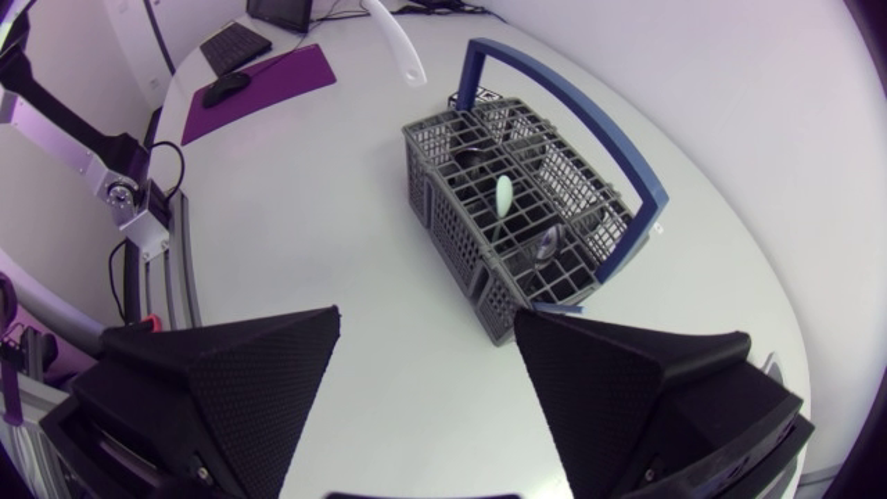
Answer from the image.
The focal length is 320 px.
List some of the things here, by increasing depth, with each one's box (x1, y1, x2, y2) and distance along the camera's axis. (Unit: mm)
gray cutlery basket: [403, 73, 646, 345]; 252 mm
black computer mouse: [202, 72, 251, 108]; 530 mm
purple mouse pad: [182, 44, 337, 146]; 579 mm
black keyboard: [201, 22, 272, 76]; 675 mm

